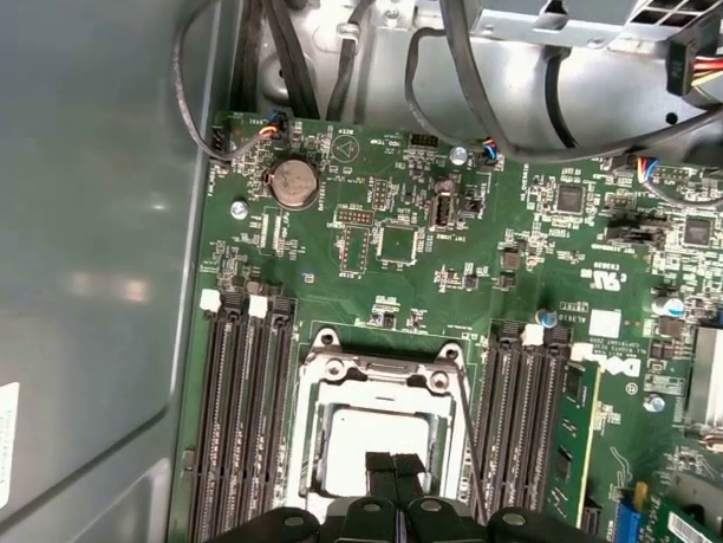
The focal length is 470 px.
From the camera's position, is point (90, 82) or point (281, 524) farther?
point (90, 82)

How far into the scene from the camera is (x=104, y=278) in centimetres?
14.3

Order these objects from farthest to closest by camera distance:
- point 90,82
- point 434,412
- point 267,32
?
1. point 267,32
2. point 434,412
3. point 90,82

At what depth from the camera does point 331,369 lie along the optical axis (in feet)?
0.669

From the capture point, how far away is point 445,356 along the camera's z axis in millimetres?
208

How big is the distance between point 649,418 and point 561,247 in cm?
8.6

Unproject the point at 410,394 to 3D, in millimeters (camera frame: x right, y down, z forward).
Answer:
(21, 53, 203)

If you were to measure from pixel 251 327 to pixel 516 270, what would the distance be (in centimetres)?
12.1

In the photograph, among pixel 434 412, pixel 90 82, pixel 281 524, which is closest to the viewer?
pixel 281 524

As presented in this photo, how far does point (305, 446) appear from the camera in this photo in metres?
0.209

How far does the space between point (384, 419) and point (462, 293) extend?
0.065 meters

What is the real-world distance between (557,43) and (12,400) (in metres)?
0.173

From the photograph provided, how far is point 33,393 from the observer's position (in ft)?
0.378

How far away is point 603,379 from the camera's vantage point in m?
0.208

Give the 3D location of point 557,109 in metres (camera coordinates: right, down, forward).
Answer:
(0.088, -0.073, 0.209)

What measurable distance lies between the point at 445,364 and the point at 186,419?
0.393 feet

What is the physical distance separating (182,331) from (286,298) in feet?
0.171

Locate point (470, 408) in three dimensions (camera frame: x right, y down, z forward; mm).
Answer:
(48, 61, 207)

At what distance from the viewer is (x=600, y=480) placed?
0.209m

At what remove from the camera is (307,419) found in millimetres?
209

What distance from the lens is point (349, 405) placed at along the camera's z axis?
0.671 feet

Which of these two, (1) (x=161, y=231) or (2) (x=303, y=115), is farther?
(2) (x=303, y=115)
